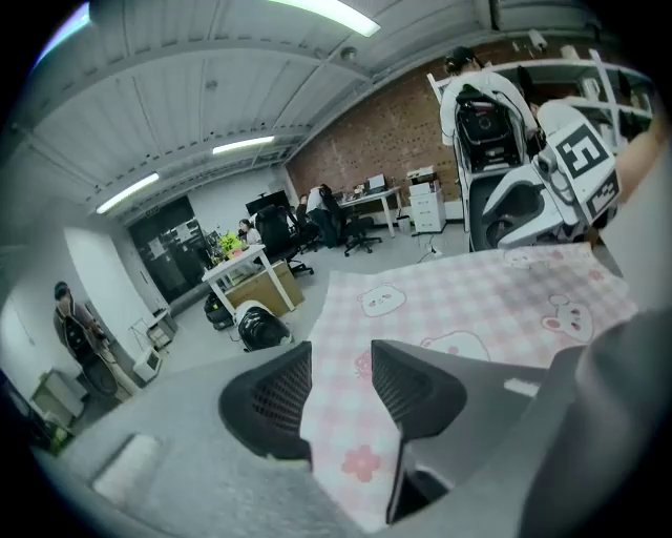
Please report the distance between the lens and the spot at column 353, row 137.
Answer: 2638 millimetres
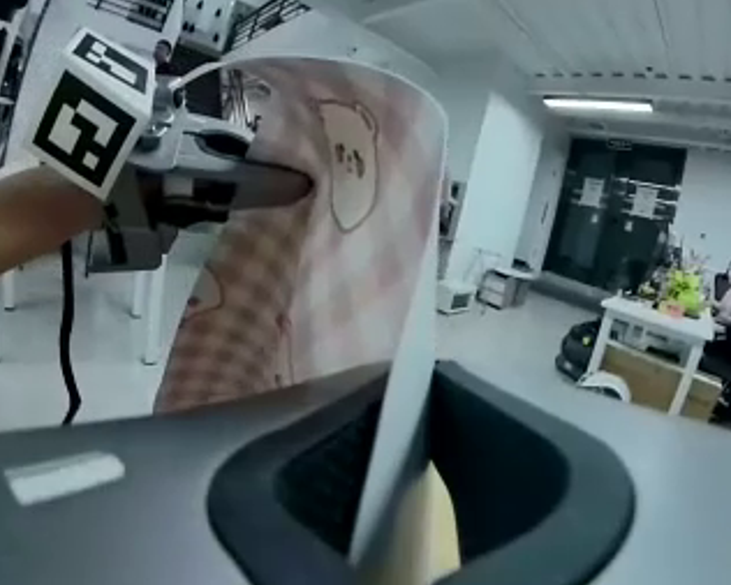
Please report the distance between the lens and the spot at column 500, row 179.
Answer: 3686 millimetres
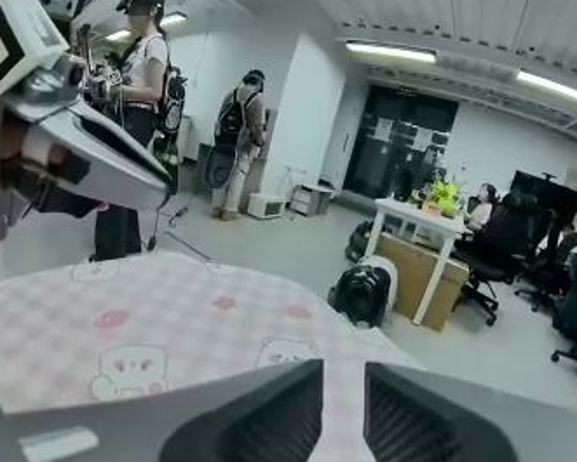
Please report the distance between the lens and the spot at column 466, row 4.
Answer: 1720 millimetres
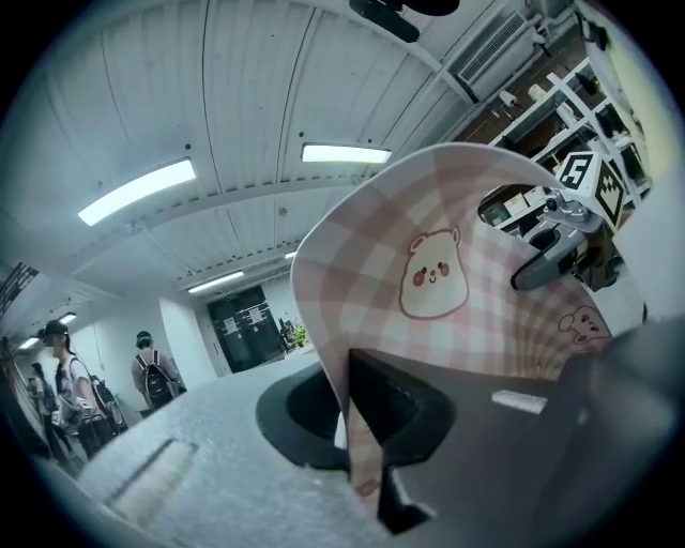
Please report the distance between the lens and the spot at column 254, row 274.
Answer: 3863 millimetres
